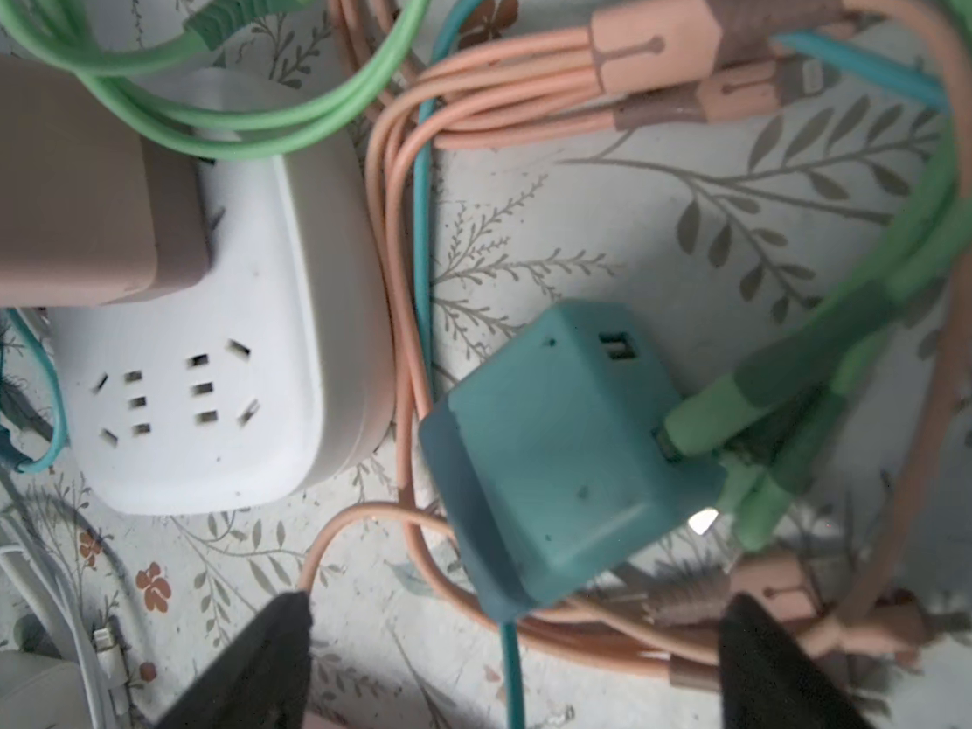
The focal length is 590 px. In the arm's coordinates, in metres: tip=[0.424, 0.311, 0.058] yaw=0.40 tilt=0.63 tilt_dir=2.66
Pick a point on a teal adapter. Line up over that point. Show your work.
Teal adapter: pixel (558, 483)
Going straight down, the gripper lands at: (529, 598)
Offset right in the image ≈ 0.005 m
Offset up in the image ≈ 0.020 m
Image right, in the arm's axes = (cos(yaw), sin(yaw)) = (cos(0.40), sin(0.40)) = (0.921, 0.389)
Image up, in the arm's axes = (-sin(yaw), cos(yaw)) = (-0.389, 0.921)
Move = offset right × image right + offset up × image up = 0.005 × (0.921, 0.389) + 0.020 × (-0.389, 0.921) = (-0.003, 0.020) m
Goal = tip + move = (0.424, 0.311) + (-0.003, 0.020) = (0.421, 0.331) m
Length of the move = √((-0.003)² + 0.020²) = 0.02022 m
Lined up to begin with (within 0.02 m)? 0.02022 ≥ 0.02, so no
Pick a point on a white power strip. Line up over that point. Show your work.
White power strip: pixel (226, 385)
Going straight down, the gripper lands at: (529, 598)
Offset right in the image ≈ -0.078 m
Offset up in the image ≈ 0.030 m
Image right, in the arm's axes = (cos(yaw), sin(yaw)) = (cos(0.40), sin(0.40)) = (0.921, 0.389)
Image up, in the arm's axes = (-sin(yaw), cos(yaw)) = (-0.389, 0.921)
Move = offset right × image right + offset up × image up = -0.078 × (0.921, 0.389) + 0.030 × (-0.389, 0.921) = (-0.084, -0.003) m
Goal = tip + move = (0.424, 0.311) + (-0.084, -0.003) = (0.340, 0.308) m
Length of the move = √((-0.084)² + (-0.003)²) = 0.084 m
Lined up to begin with (within 0.02 m)? 0.084 ≥ 0.02, so no
